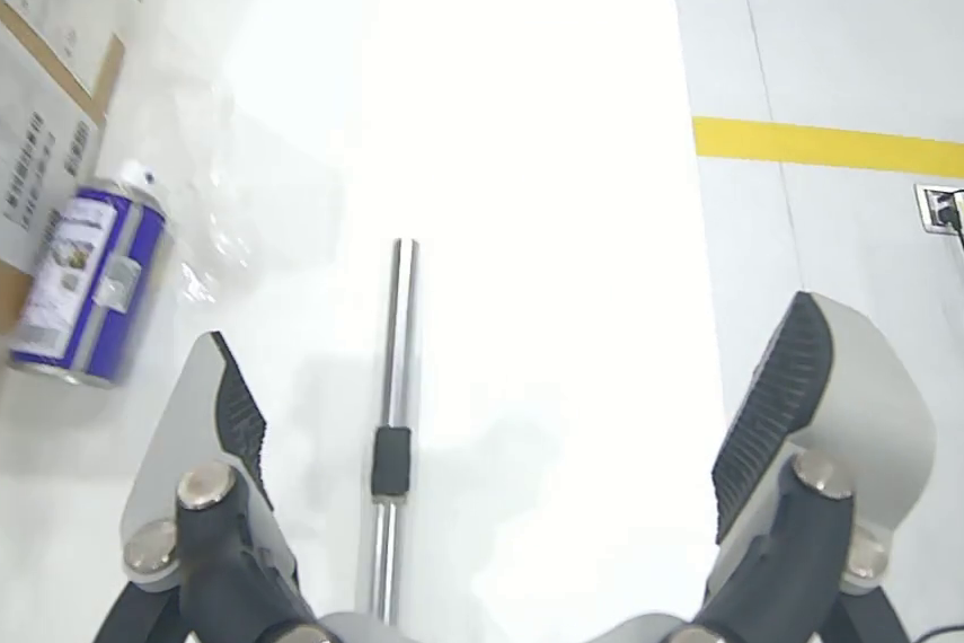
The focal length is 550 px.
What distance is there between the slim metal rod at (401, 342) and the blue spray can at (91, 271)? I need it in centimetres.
14.8cm.
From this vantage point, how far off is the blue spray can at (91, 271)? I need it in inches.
9.8in.
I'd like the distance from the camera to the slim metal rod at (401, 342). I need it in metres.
0.292m.
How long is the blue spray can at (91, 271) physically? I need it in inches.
3.7in.
